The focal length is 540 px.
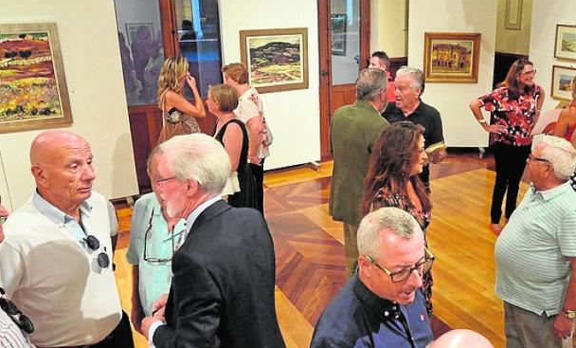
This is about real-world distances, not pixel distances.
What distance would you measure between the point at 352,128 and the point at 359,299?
2087 mm

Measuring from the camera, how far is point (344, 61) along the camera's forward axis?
8464 mm

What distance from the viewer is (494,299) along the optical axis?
417 cm

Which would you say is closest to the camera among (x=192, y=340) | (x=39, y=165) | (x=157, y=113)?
(x=192, y=340)

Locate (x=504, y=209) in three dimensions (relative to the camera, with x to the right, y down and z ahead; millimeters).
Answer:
(2442, 397, 5800)

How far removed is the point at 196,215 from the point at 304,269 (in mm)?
3116

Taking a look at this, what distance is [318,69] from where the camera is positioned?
785 centimetres

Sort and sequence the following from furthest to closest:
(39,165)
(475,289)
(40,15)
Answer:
(40,15), (475,289), (39,165)

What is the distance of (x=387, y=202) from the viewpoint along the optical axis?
266cm

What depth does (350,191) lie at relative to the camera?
3753 millimetres

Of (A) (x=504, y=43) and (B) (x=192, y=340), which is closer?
(B) (x=192, y=340)

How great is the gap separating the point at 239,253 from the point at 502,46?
8.28m

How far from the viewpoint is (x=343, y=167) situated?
12.3 feet

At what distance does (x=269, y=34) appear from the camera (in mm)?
7153

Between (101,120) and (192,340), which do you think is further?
(101,120)

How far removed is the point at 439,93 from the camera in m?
8.22

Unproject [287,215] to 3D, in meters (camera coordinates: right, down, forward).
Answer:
(0.03, 0.47, 6.29)

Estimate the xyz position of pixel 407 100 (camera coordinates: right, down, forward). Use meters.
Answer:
(0.99, -0.60, 4.37)

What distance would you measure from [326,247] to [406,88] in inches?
73.3

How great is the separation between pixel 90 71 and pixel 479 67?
17.5 feet

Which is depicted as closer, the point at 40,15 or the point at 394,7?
the point at 40,15

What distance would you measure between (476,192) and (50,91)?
495 centimetres

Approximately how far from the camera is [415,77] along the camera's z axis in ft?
14.3
